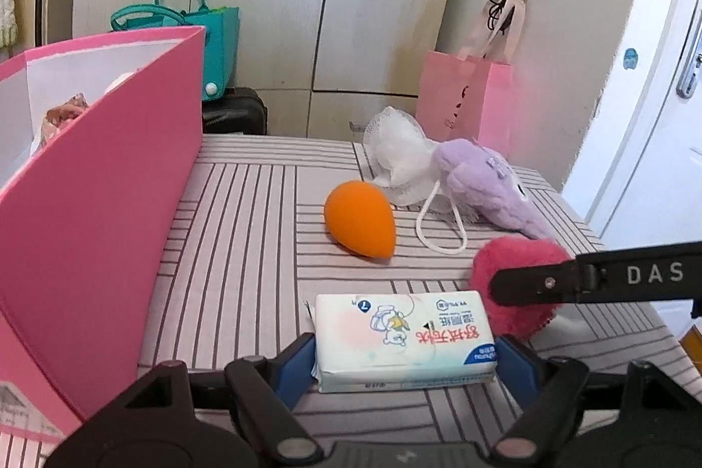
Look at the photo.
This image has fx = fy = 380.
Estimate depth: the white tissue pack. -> approximately 15.2 cm
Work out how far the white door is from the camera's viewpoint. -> approximately 50.1 cm
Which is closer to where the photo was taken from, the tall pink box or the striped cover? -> the tall pink box
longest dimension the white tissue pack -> approximately 7.6 cm
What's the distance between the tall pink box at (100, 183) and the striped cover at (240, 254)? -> approximately 11.2 cm
